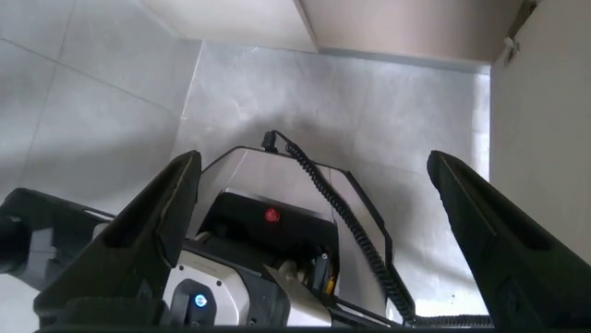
Of point (177, 83) and point (313, 190), the more remote from the camera is point (177, 83).
Measured from the camera, the farther of point (257, 51) and point (18, 316) is point (257, 51).
The camera sees point (184, 36) at a depth of 870 millimetres.
Out of point (312, 74) and point (289, 217), the one further from the camera is point (312, 74).
A straight line from point (184, 36) to point (18, 316) would be 772 millimetres long.
